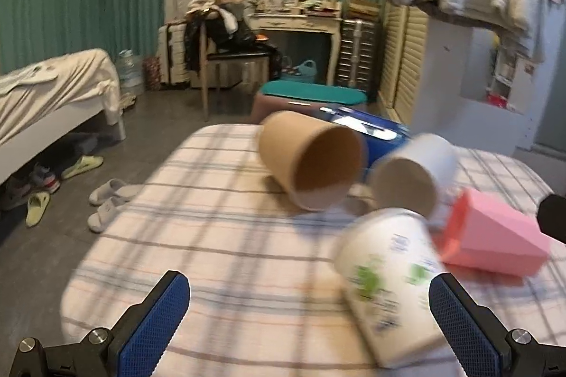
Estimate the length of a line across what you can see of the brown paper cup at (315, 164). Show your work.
True size ≈ 10.9 cm
Endpoints: (258, 148), (359, 177)
Apparent size = sqrt((359 - 258)^2 + (177 - 148)^2) = 105 px
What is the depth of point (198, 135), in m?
0.419
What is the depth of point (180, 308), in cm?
9.6
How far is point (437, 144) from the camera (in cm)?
28.5
